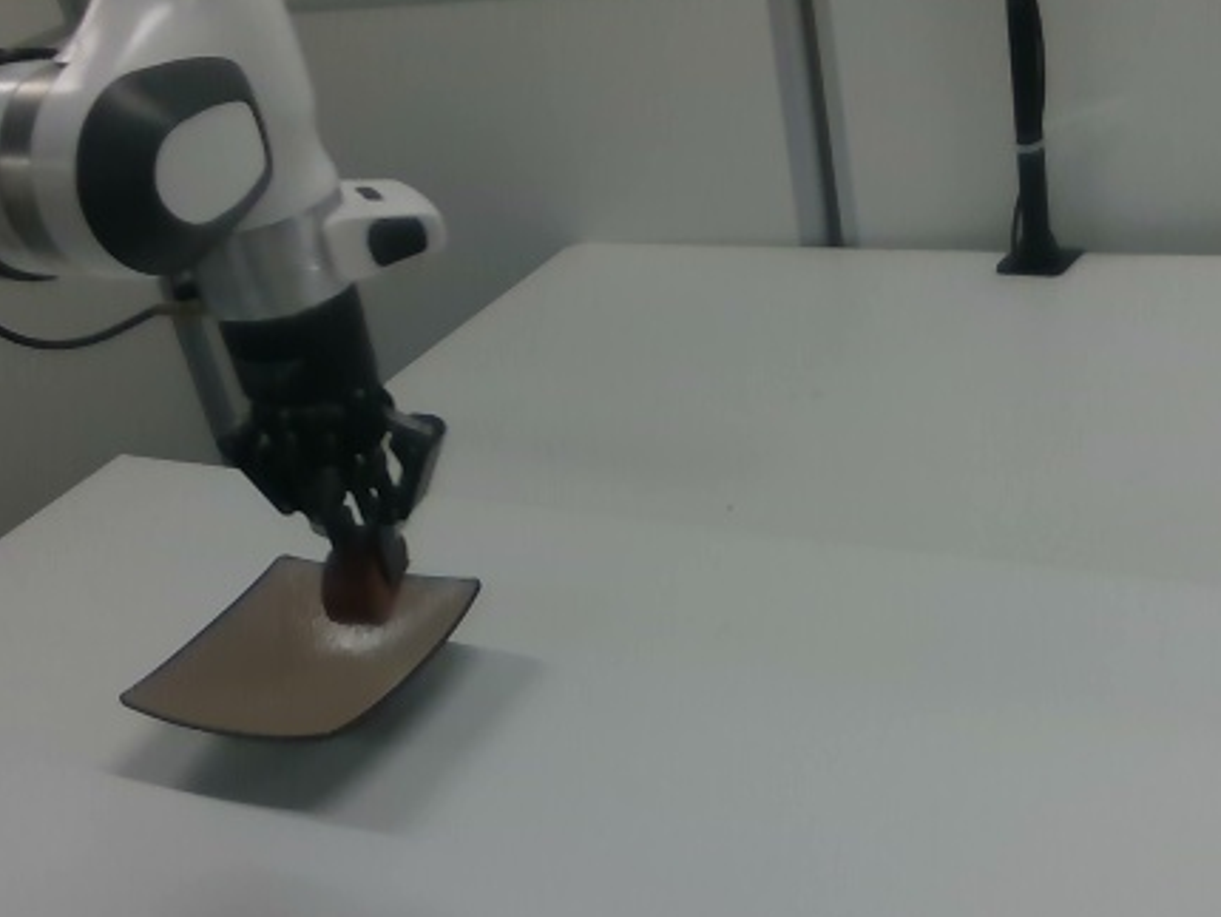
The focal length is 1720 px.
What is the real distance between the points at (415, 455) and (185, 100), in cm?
23.7
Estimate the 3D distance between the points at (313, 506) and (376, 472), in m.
0.04
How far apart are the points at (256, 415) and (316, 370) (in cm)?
7.2
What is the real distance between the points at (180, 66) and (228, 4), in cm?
4.6
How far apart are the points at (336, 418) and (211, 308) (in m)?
0.09
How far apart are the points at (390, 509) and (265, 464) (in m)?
0.08
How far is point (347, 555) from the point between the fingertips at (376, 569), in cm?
1.9
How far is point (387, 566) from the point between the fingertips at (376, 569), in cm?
2.1
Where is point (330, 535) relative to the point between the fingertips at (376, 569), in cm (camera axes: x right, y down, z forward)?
-2.2, -1.9, -2.1
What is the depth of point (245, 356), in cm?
90.0
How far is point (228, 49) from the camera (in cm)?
80.0
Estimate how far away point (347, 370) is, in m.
0.91
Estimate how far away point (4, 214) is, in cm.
76.5
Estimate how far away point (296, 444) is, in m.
0.95
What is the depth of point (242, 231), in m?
0.85
